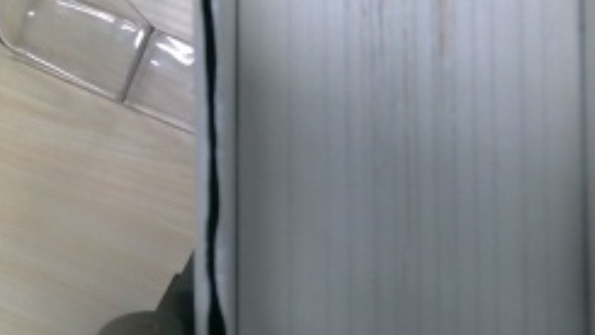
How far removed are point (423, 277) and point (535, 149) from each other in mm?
22

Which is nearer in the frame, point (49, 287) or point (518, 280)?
point (518, 280)

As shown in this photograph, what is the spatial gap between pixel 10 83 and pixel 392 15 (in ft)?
0.998

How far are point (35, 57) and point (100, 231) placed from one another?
0.353 ft

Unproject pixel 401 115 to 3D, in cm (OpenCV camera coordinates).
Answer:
(1.3, -0.7, 6.8)

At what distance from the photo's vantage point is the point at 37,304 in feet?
1.009

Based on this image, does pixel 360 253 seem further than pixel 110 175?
No

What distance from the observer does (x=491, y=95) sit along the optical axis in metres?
0.068

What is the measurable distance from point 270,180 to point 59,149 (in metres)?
0.277

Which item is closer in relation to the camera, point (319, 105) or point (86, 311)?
point (319, 105)

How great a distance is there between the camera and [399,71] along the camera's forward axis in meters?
0.069

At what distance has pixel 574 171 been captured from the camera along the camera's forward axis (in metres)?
0.066

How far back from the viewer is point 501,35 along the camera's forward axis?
0.068 m

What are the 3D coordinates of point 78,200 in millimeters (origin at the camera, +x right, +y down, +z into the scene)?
(-127, 19, 308)

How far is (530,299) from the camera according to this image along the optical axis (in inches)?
2.56

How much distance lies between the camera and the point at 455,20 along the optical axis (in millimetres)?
69

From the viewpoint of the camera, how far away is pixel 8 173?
312mm

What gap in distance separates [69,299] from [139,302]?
0.043 metres

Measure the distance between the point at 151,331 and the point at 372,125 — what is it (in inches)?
1.68

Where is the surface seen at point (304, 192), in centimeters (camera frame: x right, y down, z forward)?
(0.1, 0.3, 6.8)

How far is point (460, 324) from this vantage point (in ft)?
0.215
